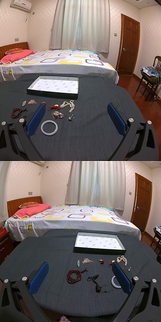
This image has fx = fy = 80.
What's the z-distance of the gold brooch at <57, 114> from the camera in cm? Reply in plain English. The distance between the camera and the gold brooch at <57, 114> comes out to 28.7 centimetres.
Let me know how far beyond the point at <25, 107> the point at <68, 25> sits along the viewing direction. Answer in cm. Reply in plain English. The additional distance from the camera to the point at <68, 25>, beyond the point at <25, 107>, is 131.2 centimetres.
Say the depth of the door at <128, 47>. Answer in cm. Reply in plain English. Measured from the camera, the door at <128, 47> is 186.0 centimetres away.
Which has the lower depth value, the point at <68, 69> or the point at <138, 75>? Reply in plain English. When the point at <68, 69> and the point at <138, 75> are compared by distance to the camera, the closer is the point at <68, 69>.
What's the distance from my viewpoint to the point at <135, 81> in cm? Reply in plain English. The point at <135, 81> appears at a camera distance of 195.2 centimetres.
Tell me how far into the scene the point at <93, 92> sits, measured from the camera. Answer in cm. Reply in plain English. From where the picture was taken, the point at <93, 92> is about 47.3 centimetres away.
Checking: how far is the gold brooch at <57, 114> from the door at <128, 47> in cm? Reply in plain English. The distance from the gold brooch at <57, 114> to the door at <128, 47> is 256.3 centimetres.
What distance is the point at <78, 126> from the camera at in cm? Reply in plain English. Seen from the camera, the point at <78, 126> lies at a depth of 26.2 centimetres.
